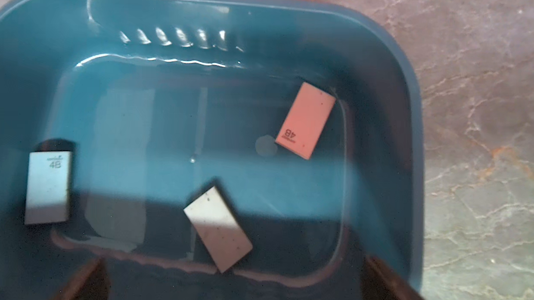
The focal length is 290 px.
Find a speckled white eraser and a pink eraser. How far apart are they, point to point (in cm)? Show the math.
Speckled white eraser: at (222, 236), depth ≈ 18.5 cm
Pink eraser: at (312, 107), depth ≈ 19.8 cm
Offset in the image plane ≈ 9.8 cm
Depth offset = 19.8 − 18.5 = 1.3 cm
Total distance = √(offset in the image plane² + depth offset²) = √(9.8² + 1.3²) = 9.9 cm
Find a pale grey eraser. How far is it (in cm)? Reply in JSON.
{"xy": [47, 186], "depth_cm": 19.7}
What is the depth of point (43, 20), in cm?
17.9
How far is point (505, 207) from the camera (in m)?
0.191
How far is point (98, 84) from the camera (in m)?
0.220
